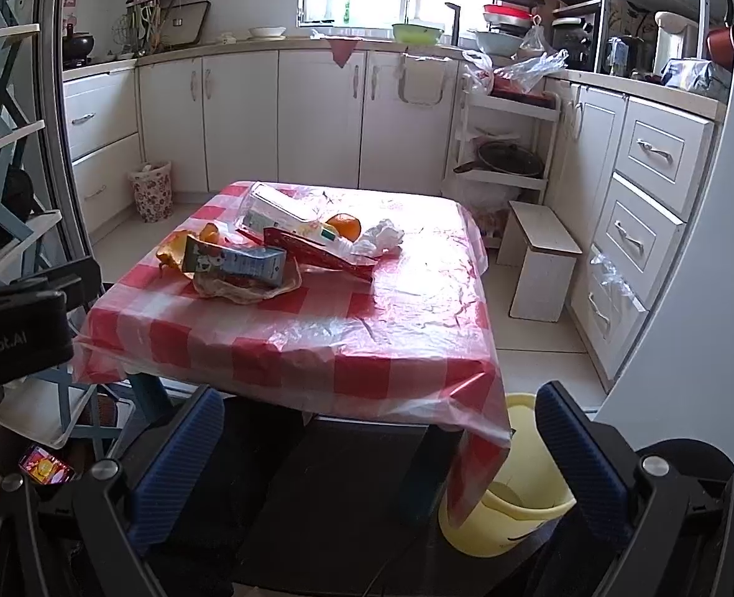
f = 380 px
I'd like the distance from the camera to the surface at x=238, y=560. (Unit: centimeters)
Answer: ~53.9 centimeters
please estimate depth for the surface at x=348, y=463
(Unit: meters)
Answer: ~0.737 meters
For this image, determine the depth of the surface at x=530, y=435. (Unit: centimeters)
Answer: ~59.7 centimeters
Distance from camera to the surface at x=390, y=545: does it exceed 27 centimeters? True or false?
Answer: true
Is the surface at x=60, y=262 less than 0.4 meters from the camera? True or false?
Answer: false
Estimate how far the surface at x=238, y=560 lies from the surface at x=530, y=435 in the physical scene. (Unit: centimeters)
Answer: ~56.5 centimeters
